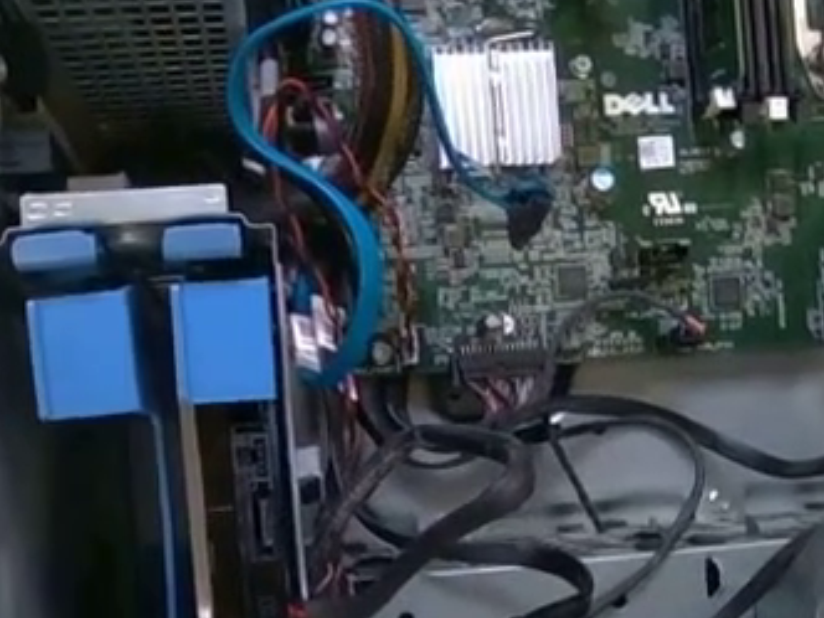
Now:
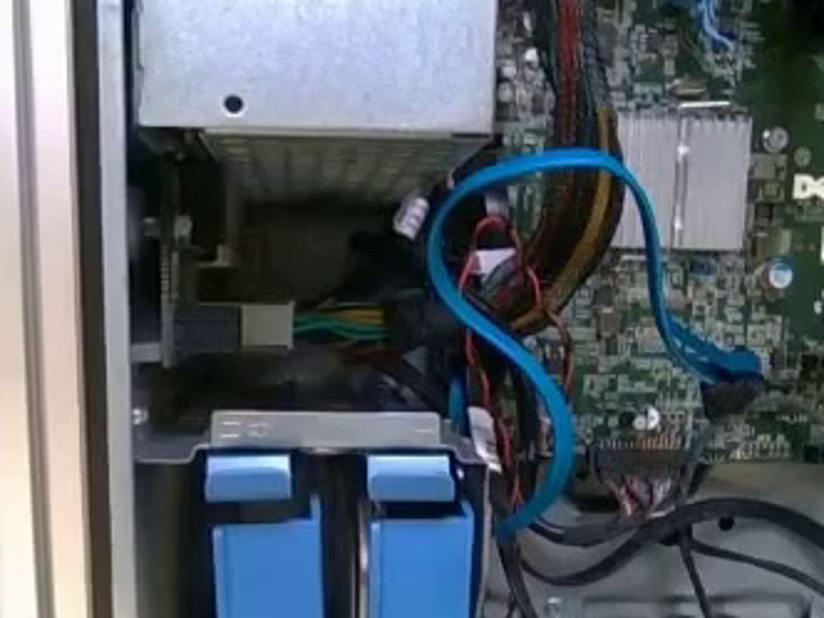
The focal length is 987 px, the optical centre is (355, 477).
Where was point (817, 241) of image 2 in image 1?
[634, 152]
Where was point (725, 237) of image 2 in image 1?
[547, 151]
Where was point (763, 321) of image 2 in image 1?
[597, 227]
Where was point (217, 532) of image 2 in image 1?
[30, 305]
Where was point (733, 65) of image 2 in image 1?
[534, 7]
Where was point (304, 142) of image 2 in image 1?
out of view
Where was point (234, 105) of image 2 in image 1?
out of view
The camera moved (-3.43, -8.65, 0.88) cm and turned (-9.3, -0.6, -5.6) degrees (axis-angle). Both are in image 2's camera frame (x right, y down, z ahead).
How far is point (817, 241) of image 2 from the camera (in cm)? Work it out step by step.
In image 1: (634, 152)
Lens distortion: small
With the camera's turn undone = (634, 152) rotated by (9.3, 0.6, 5.6) degrees = (706, -6)
Parallax in y = -6 - 241 = -247 px
Pixels from centre = -6 - 477 = -483 px
Depth = (focal length * move down - pixels from centre * move ahead) / parallax = (987 * (-8.65) - (-483) * 0.88) / (-247) = (-8537.55 - (-425.04)) / (-247) = -8112.51 / (-247) = 32.8 cm
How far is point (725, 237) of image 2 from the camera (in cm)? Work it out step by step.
In image 1: (547, 151)
Lens distortion: small
With the camera's turn undone = (547, 151) rotated by (9.3, 0.6, 5.6) degrees = (613, -16)
Parallax in y = -16 - 237 = -253 px
Pixels from centre = -16 - 477 = -493 px
Depth = (focal length * move down - pixels from centre * move ahead) / parallax = (987 * (-8.65) - (-493) * 0.88) / (-253) = (-8537.55 - (-433.84)) / (-253) = -8103.71 / (-253) = 32.0 cm
